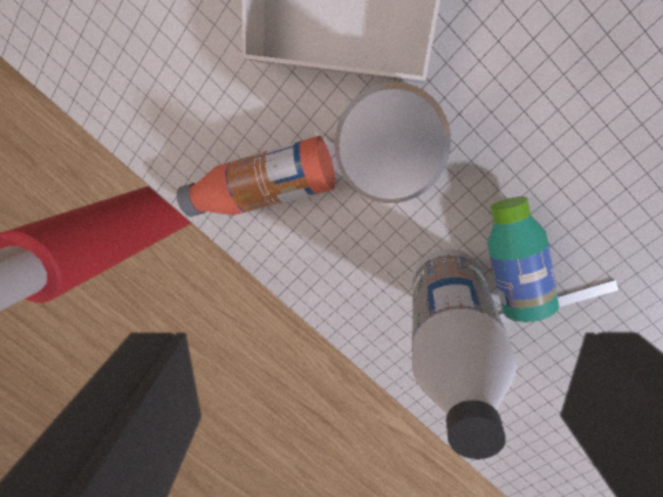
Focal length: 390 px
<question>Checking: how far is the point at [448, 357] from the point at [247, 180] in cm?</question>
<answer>21.8 cm</answer>
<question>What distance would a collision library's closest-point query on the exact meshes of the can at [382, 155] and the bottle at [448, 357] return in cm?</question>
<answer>7.9 cm</answer>
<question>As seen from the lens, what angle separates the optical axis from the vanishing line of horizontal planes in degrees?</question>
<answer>67 deg</answer>
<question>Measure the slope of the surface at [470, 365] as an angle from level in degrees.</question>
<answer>63 deg</answer>
